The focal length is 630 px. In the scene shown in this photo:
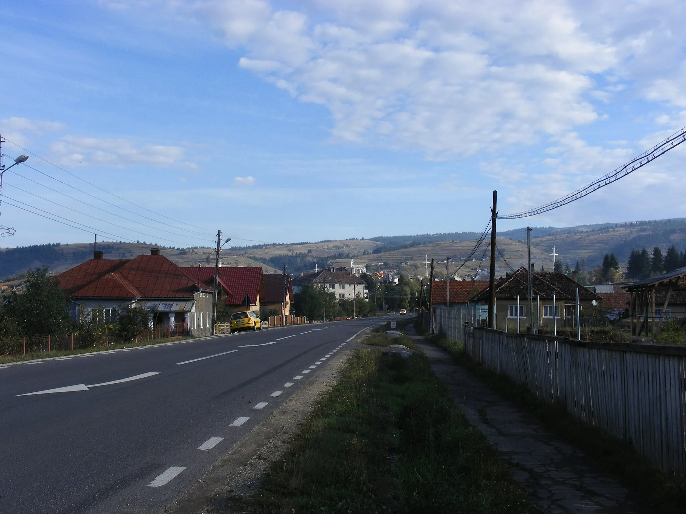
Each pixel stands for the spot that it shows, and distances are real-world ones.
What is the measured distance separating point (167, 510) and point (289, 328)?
184 ft

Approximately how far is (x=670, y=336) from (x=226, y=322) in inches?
1784

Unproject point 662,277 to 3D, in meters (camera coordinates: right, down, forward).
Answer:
(12.96, 0.83, 25.48)

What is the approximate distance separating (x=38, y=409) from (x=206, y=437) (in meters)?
3.11

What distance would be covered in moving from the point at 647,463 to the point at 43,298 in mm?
27200

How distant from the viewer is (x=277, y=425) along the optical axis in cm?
914

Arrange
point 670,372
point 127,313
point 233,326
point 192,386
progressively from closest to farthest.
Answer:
point 670,372
point 192,386
point 127,313
point 233,326

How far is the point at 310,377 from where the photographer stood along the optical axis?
52.0ft

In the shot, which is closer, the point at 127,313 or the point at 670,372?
the point at 670,372

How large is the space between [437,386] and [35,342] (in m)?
17.1

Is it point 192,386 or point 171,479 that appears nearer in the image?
point 171,479

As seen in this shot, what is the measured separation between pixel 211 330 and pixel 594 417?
148ft

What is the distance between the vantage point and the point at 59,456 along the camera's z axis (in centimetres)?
668

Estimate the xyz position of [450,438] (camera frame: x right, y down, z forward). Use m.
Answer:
(1.34, 2.27, 7.84)

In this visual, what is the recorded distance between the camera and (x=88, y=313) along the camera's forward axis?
3444 centimetres

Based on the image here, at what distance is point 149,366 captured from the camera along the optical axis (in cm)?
1706

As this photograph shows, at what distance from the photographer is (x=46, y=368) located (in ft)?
50.8

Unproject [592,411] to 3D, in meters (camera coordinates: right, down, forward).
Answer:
(3.50, 2.17, 8.83)

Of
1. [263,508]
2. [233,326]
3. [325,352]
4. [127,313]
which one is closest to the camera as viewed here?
[263,508]

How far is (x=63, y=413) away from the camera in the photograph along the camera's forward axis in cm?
916

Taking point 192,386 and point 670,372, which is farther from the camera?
point 192,386

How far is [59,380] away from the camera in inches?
515

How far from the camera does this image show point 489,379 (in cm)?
1650
